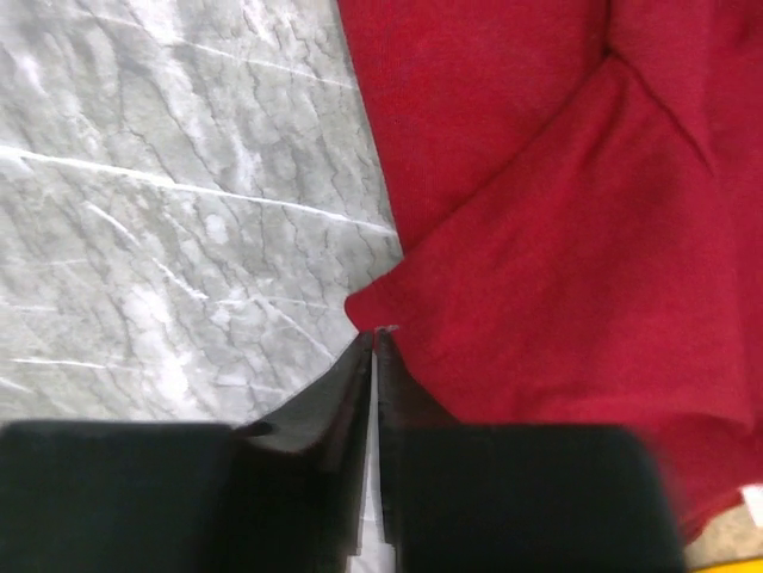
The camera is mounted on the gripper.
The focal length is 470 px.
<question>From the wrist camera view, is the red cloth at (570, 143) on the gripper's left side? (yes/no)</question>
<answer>no</answer>
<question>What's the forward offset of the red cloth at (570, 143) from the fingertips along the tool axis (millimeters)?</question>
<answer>29</answer>
